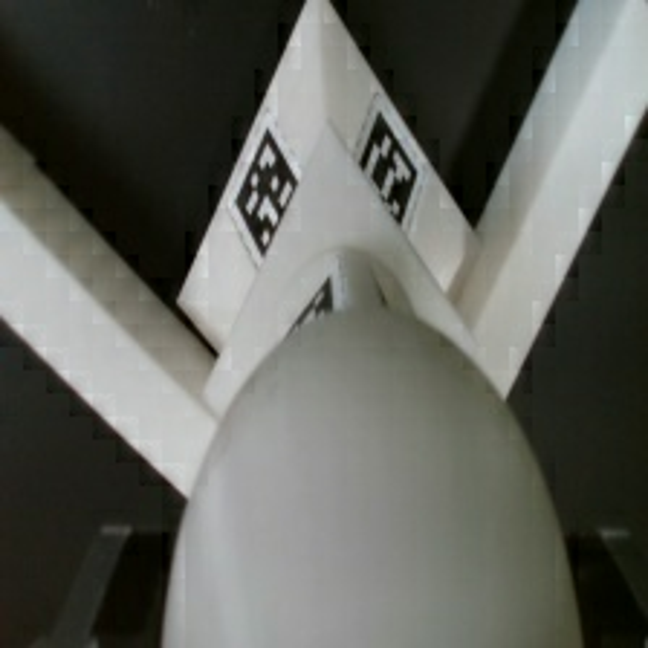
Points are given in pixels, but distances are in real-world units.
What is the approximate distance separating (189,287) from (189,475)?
41 mm

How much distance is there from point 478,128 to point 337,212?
8.8cm

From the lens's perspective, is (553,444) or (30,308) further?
(553,444)

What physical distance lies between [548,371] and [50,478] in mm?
219

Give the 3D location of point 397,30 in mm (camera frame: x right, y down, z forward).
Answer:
(26, -62, 174)

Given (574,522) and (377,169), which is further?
(574,522)

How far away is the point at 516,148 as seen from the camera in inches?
7.17

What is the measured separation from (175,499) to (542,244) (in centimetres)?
16.0

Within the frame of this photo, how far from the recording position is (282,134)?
165mm

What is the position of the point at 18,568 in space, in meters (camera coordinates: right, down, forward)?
(-0.138, 0.062, 0.203)

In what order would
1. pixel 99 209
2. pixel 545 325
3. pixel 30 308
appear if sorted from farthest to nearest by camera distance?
pixel 545 325 > pixel 99 209 > pixel 30 308

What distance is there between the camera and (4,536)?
200mm

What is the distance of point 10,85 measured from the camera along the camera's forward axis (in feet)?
0.55

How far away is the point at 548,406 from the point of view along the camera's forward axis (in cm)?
20.7

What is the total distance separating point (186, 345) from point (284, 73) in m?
0.07

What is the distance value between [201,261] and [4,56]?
81 millimetres

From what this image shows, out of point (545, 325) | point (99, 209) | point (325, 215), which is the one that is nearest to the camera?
point (325, 215)

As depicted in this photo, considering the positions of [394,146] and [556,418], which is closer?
[394,146]

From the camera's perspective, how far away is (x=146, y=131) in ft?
0.57

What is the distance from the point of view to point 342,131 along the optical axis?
6.35 inches

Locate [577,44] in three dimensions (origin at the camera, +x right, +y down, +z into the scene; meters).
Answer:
(0.091, -0.057, 0.168)

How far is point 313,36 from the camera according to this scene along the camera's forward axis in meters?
0.16

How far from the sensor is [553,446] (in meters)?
0.21
